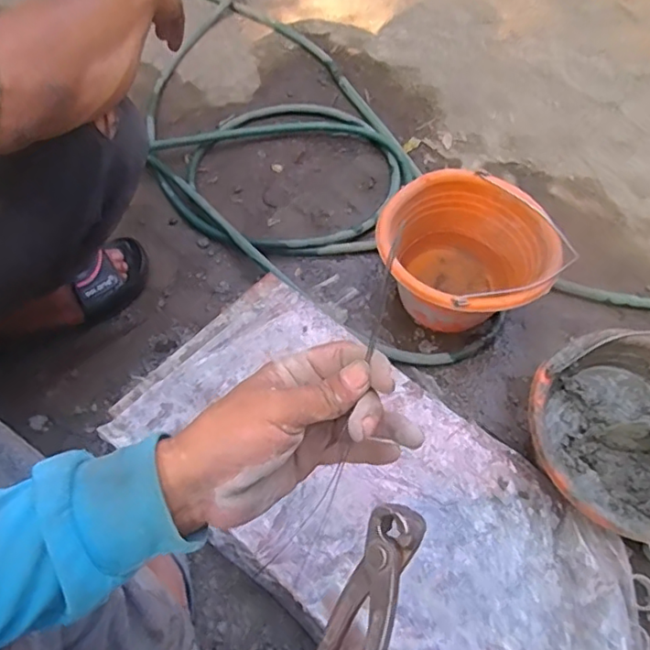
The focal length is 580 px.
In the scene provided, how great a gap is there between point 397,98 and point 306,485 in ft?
2.718

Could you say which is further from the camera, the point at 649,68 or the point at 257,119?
the point at 649,68

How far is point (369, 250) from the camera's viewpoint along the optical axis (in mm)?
993

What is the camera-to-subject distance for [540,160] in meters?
1.111

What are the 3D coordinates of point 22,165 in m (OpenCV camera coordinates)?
(-0.259, -0.137, 0.495)

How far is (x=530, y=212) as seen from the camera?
87.1 cm

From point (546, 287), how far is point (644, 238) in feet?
1.239

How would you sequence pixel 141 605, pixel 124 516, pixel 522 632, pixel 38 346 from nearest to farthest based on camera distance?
pixel 124 516
pixel 141 605
pixel 522 632
pixel 38 346

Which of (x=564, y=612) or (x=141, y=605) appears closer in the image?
(x=141, y=605)

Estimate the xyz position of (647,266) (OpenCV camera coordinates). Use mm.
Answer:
(560, -101, 1001)

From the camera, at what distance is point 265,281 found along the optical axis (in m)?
0.871

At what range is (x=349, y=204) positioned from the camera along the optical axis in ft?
3.429

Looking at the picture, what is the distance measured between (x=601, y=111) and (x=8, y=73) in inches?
44.36

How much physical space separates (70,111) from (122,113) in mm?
85

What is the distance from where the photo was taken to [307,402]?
0.313 meters

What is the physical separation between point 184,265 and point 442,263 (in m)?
0.435

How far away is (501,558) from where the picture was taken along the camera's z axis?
694 millimetres

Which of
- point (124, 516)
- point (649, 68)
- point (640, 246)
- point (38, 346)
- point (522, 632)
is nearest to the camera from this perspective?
point (124, 516)

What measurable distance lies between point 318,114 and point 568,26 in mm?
659

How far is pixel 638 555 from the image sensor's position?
77.6cm

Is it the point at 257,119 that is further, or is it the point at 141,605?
the point at 257,119

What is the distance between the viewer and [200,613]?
2.390 ft

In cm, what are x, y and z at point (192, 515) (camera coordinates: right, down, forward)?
(-7.0, 10.1, 30.7)
